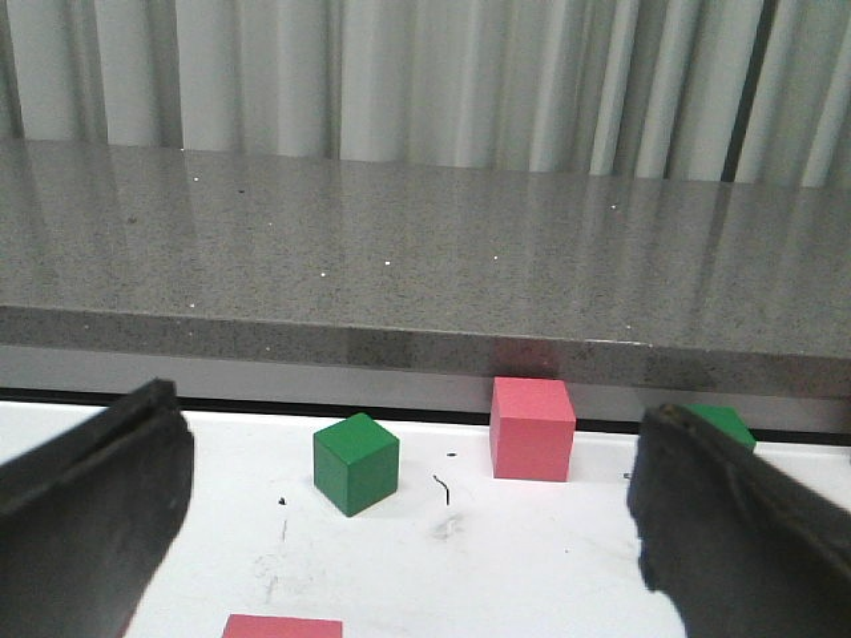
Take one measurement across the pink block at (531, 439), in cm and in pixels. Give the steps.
Real size ≈ 8.3 cm
Edges: (529, 479), (535, 378)
Apparent size = √((535 - 529)² + (479 - 378)²) = 101 px
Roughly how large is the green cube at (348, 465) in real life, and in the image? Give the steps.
Real size ≈ 7.4 cm
Edges: (314, 483), (397, 442)
Apparent size = √((397 - 314)² + (483 - 442)²) = 93 px
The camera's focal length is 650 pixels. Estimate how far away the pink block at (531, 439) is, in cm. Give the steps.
Depth = focal length × real size / apparent size = 650 × 8.3 / 101 = 53.4 cm
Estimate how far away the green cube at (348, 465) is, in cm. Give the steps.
Depth = focal length × real size / apparent size = 650 × 7.4 / 93 = 51.7 cm
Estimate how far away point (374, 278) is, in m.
0.664
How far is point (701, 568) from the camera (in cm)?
8.7
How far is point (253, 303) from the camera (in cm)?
59.3
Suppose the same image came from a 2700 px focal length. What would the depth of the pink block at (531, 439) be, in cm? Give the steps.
Depth = focal length × real size / apparent size = 2700 × 8.3 / 101 = 221.9 cm
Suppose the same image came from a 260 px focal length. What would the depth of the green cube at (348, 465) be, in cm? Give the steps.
Depth = focal length × real size / apparent size = 260 × 7.4 / 93 = 20.7 cm
